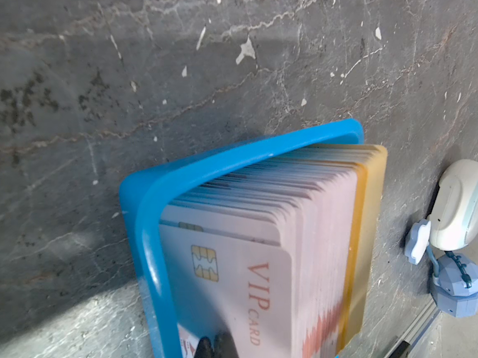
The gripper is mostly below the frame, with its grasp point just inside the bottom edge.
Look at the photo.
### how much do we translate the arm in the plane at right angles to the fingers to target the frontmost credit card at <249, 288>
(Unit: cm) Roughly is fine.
Right 1 centimetre, up 3 centimetres

